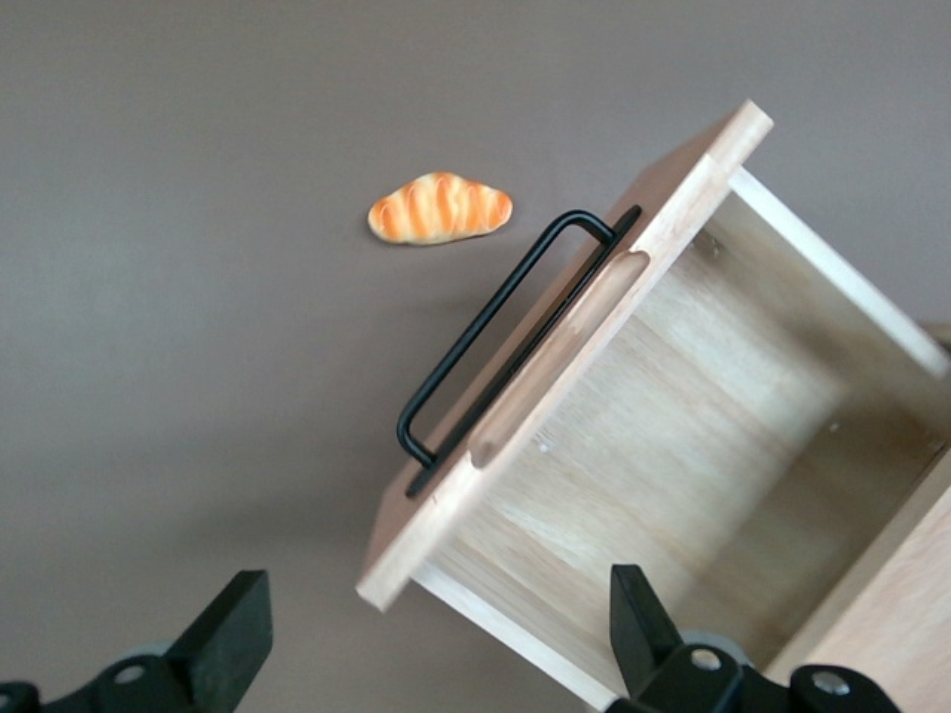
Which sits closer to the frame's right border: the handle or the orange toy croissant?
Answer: the handle
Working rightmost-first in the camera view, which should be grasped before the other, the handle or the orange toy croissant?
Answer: the handle
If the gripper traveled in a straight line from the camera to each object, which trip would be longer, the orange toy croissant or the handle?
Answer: the orange toy croissant
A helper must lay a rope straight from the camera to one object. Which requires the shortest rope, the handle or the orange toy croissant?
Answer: the handle
